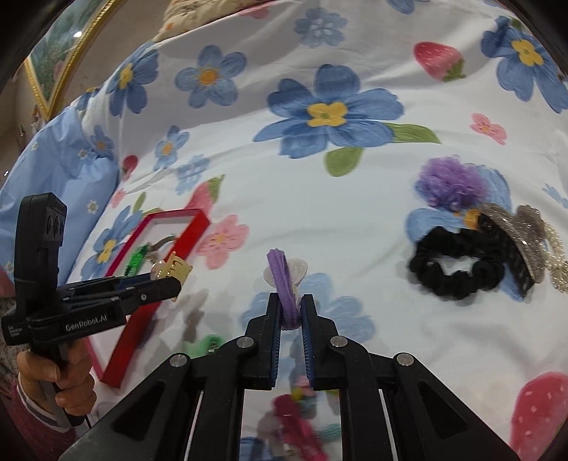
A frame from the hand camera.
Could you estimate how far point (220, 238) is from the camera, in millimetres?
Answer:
About 270 mm.
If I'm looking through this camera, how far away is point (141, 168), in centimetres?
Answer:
Approximately 54.0 cm.
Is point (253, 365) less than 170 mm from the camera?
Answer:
yes
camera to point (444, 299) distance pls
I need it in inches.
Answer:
It's about 5.1 in away.
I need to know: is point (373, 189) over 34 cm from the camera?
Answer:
no
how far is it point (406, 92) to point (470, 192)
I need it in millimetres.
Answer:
approx 282 mm
